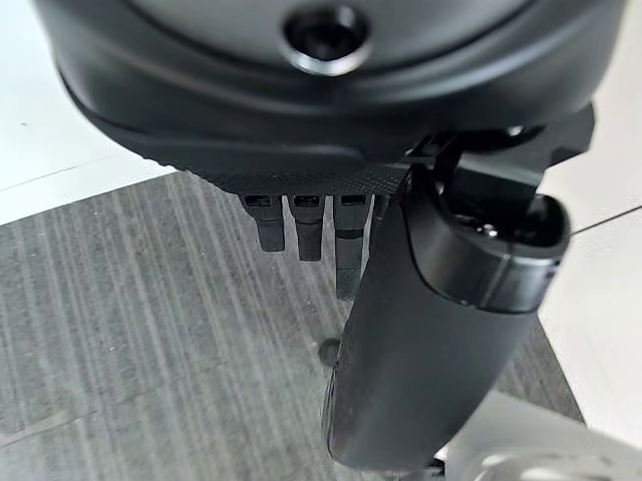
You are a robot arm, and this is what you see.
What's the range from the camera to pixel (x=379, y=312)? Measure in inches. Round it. 3
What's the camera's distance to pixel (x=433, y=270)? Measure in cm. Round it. 6
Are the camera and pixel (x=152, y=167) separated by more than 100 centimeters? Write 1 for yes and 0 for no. 0
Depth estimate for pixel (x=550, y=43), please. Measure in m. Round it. 0.05
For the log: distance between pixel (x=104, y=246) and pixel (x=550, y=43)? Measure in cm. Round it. 74
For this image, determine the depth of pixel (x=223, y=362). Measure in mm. 587
